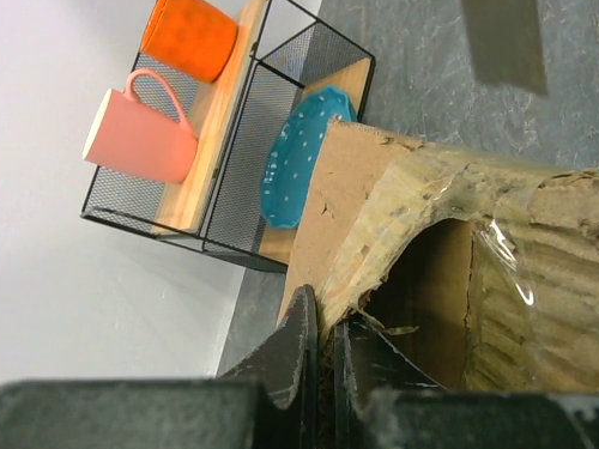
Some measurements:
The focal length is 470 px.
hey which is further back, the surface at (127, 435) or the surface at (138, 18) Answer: surface at (138, 18)
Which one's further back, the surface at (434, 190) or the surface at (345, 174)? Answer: surface at (345, 174)
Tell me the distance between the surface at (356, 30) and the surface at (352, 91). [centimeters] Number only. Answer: 13.3
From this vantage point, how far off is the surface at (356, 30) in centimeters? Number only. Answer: 68.7
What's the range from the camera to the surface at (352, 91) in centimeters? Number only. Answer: 61.4
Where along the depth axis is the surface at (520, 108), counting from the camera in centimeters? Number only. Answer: 39.2
